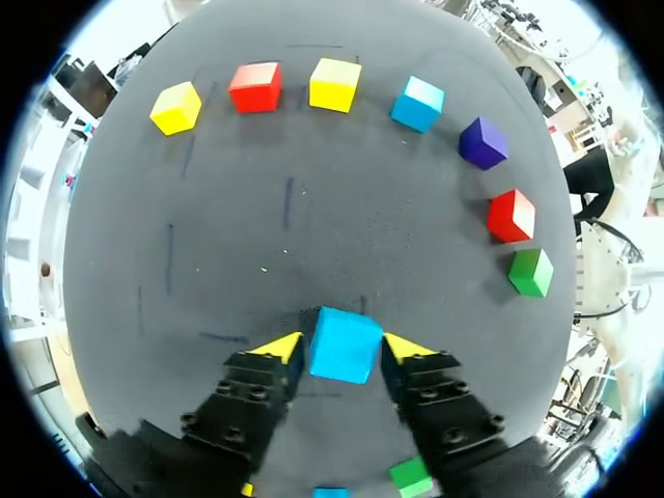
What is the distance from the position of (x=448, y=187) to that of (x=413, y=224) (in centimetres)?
4.6

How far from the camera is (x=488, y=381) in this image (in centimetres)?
13.7

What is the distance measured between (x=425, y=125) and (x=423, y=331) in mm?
150

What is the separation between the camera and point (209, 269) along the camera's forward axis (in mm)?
118

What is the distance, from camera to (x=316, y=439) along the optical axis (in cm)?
11.5

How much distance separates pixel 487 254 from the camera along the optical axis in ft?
0.477

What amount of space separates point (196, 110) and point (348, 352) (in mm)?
206

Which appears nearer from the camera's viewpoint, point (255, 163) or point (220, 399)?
point (220, 399)

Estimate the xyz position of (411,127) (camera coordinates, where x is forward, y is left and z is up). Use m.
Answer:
(0.145, -0.055, 0.100)

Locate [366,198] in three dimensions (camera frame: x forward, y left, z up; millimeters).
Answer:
(136, -16, 35)

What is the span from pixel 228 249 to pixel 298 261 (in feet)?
0.147

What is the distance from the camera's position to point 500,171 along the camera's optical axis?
15.8 centimetres

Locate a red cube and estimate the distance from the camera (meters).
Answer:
(509, 214), 0.122 meters

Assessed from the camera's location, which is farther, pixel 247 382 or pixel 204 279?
pixel 204 279

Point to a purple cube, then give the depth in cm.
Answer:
(481,143), 12.5 cm

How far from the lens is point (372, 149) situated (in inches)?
5.52

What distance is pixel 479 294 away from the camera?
14.1 centimetres

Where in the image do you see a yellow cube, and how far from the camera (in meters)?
(335, 85), 0.113 meters

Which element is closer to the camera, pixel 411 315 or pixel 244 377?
pixel 244 377

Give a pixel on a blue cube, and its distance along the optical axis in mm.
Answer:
(419, 102), 118 mm

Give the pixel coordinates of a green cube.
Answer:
(531, 270)

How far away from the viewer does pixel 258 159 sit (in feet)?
0.423
